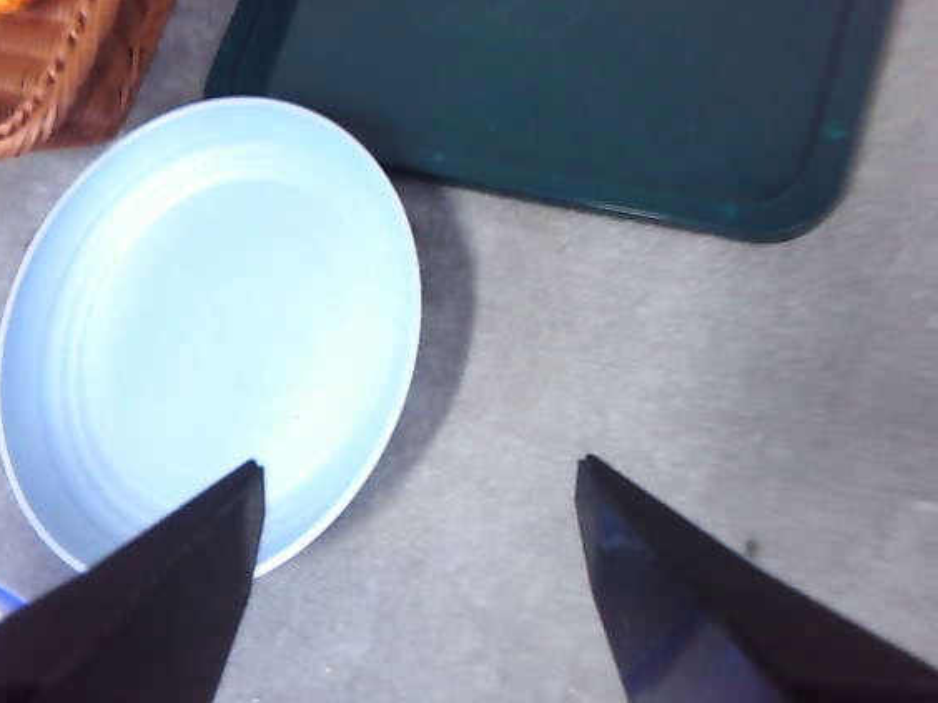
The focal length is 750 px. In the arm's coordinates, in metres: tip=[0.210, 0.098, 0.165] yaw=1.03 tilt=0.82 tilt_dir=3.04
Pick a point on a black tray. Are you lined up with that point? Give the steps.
Black tray: at (589, 55)
Spot straight below the gripper: (595, 530)
Offset right in the picture ≈ 0.014 m
Offset up in the picture ≈ 0.172 m
Picture right, in the arm's axes = (cos(yaw), sin(yaw)) = (cos(1.03), sin(1.03)) = (0.515, 0.857)
Picture up, in the arm's axes = (-sin(yaw), cos(yaw)) = (-0.857, 0.515)
Move = offset right × picture right + offset up × picture up = 0.014 × (0.515, 0.857) + 0.172 × (-0.857, 0.515) = (-0.140, 0.101) m
New position = tip + move = (0.210, 0.098) + (-0.140, 0.101) = (0.070, 0.199) m
Distance to move = √((-0.140)² + 0.101²) = 0.173 m
Lined up (within 0.02 m)? 0.173 ≥ 0.02, so no
